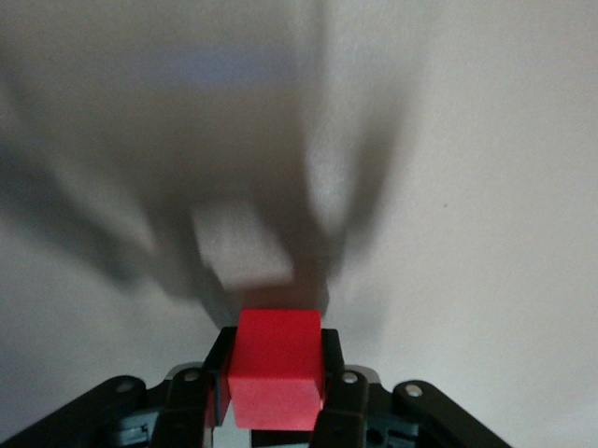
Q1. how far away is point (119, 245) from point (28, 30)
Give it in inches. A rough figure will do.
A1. 3 in

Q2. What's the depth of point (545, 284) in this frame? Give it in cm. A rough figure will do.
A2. 17 cm

